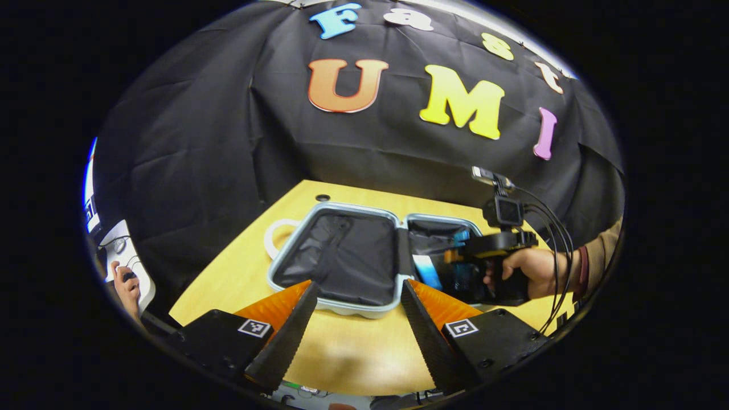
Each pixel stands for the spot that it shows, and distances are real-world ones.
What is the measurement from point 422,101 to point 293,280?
27.84 inches

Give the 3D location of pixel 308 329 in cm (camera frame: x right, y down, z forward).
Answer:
(-8.4, 21.4, 21.6)

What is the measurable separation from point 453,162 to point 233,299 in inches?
31.11

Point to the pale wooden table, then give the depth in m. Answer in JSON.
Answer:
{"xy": [239, 274], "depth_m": 0.267}

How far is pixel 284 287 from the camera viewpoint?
23.5cm

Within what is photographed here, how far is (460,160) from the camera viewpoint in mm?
606

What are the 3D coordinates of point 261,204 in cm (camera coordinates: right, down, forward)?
(-48.5, -2.1, 77.9)

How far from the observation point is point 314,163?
2.300 ft

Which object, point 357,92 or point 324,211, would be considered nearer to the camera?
point 324,211

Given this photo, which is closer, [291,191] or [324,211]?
[324,211]

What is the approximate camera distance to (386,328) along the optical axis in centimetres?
23.6

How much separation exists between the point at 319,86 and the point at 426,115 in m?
0.425

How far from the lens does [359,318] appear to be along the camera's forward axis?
25.0 centimetres

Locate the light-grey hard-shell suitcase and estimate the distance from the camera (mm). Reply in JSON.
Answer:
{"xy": [365, 304], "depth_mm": 234}

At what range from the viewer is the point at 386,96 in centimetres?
53.9

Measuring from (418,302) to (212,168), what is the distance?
0.822 meters

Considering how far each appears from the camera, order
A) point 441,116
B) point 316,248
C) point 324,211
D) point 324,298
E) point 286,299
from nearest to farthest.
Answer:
point 286,299
point 324,298
point 316,248
point 324,211
point 441,116

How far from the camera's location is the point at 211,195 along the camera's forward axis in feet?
1.865

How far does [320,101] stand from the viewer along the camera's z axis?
0.571 m
